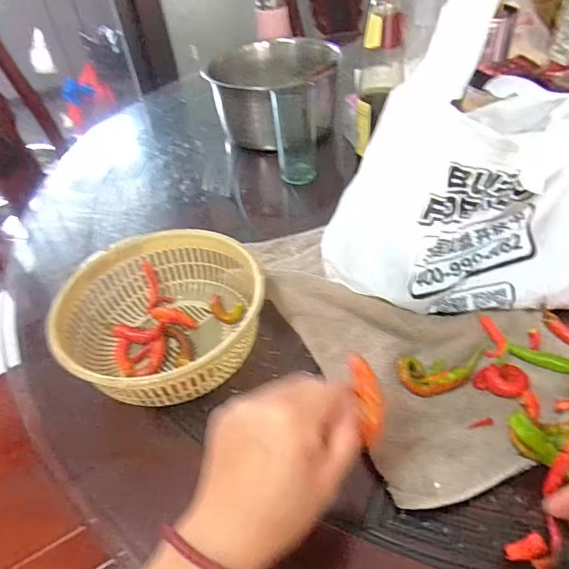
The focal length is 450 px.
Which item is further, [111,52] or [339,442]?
[111,52]

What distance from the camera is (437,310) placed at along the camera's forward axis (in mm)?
432

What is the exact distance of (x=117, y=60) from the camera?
2155 mm

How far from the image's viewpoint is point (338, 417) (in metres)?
0.254

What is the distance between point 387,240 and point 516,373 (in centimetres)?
15.4

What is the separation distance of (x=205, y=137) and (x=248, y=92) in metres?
0.125

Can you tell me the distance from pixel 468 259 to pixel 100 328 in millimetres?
378

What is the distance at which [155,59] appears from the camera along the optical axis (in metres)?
1.765

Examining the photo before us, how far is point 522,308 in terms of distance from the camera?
0.430m

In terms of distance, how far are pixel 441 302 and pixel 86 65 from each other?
229.4 cm

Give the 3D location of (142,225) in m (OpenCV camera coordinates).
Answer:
(-0.206, -0.086, 0.648)

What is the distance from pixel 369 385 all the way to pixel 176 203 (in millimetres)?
498

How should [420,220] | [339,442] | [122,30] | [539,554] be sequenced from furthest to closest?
[122,30]
[420,220]
[539,554]
[339,442]

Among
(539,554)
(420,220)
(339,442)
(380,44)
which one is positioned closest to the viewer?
(339,442)

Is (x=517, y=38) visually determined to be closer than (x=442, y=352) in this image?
No

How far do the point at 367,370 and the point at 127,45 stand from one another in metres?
1.884

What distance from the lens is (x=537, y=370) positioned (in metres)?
0.389

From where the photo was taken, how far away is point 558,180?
42.2cm

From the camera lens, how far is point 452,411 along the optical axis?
0.372 metres

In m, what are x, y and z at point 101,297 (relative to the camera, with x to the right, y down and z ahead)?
(-0.194, 0.013, 0.476)

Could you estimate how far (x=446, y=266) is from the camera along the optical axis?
417mm

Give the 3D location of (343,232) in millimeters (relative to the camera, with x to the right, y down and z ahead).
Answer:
(59, -53, 451)

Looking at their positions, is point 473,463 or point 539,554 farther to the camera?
point 473,463
